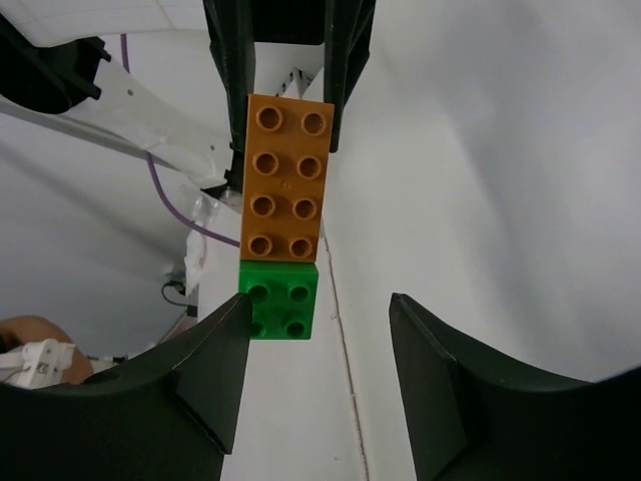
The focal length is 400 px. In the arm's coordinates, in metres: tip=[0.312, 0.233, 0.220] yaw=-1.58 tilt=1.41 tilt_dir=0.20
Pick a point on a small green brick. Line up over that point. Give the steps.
Small green brick: at (281, 288)
Spot straight below the gripper: (584, 359)
Offset right in the image ≈ -0.009 m
Offset up in the image ≈ 0.006 m
Image right, in the arm's axes = (cos(yaw), sin(yaw)) = (cos(-1.58), sin(-1.58)) = (-0.009, -1.000)
Image up, in the arm's axes = (-sin(yaw), cos(yaw)) = (1.000, -0.009)
Move = offset right × image right + offset up × image up = -0.009 × (-0.009, -1.000) + 0.006 × (1.000, -0.009) = (0.006, 0.009) m
Goal = tip + move = (0.312, 0.233) + (0.006, 0.009) = (0.318, 0.242) m
Length of the move = √(0.006² + 0.009²) = 0.011 m
Lined up before moving (within 0.02 m)? 0.011 < 0.02, so yes
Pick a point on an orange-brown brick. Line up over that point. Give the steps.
Orange-brown brick: at (287, 129)
Spot straight below the gripper: (584, 359)
Offset right in the image ≈ 0.019 m (measured in the arm's xy plane; from this camera angle, the point appears left of the landing spot)
Offset up in the image ≈ 0.055 m
Image right, in the arm's axes = (cos(yaw), sin(yaw)) = (cos(-1.58), sin(-1.58)) = (-0.009, -1.000)
Image up, in the arm's axes = (-sin(yaw), cos(yaw)) = (1.000, -0.009)
Move = offset right × image right + offset up × image up = 0.019 × (-0.009, -1.000) + 0.055 × (1.000, -0.009) = (0.055, -0.019) m
Goal = tip + move = (0.312, 0.233) + (0.055, -0.019) = (0.367, 0.214) m
Length of the move = √(0.055² + (-0.019)²) = 0.058 m
Lined up before moving (within 0.02 m)? 0.058 ≥ 0.02, so no
